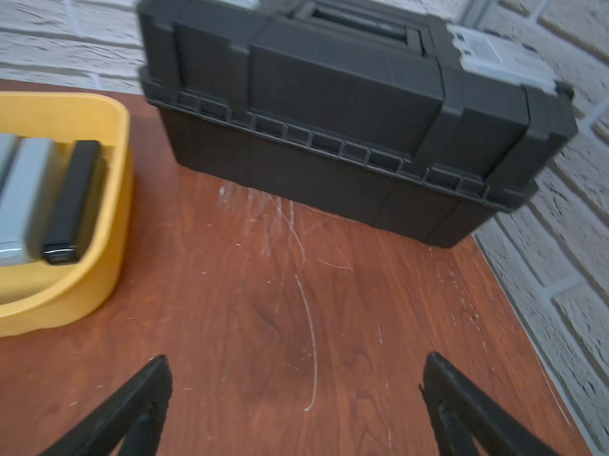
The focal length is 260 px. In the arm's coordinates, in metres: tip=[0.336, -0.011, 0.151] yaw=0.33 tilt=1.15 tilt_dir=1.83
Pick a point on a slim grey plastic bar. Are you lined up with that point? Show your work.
Slim grey plastic bar: at (13, 238)
Where the gripper would land, going straight down: (273, 411)
Offset right in the picture: about -0.243 m
Offset up in the picture: about 0.110 m
Picture right, in the arm's axes = (cos(yaw), sin(yaw)) = (cos(0.33), sin(0.33)) = (0.946, 0.324)
Picture up, in the arm's axes = (-sin(yaw), cos(yaw)) = (-0.324, 0.946)
Move = offset right * picture right + offset up * picture up = -0.243 * (0.946, 0.324) + 0.110 * (-0.324, 0.946) = (-0.266, 0.025) m
New position = tip + move = (0.336, -0.011) + (-0.266, 0.025) = (0.070, 0.014) m
Length of the move = sqrt((-0.266)^2 + 0.025^2) = 0.267 m
Lined up (within 0.02 m)? 0.267 >= 0.02, so no
